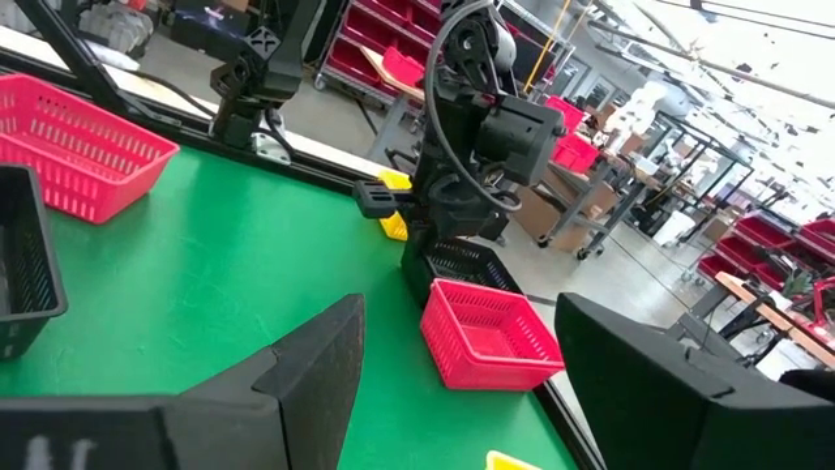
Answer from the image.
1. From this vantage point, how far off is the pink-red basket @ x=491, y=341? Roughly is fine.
519 millimeters.
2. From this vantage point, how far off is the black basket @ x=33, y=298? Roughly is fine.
258 millimeters.
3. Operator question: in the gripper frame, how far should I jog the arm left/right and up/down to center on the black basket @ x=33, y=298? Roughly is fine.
Left 249 millimeters, down 70 millimeters.
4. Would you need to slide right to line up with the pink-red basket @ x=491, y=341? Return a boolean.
True
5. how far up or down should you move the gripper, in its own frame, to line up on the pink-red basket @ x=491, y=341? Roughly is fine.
Down 246 millimeters.
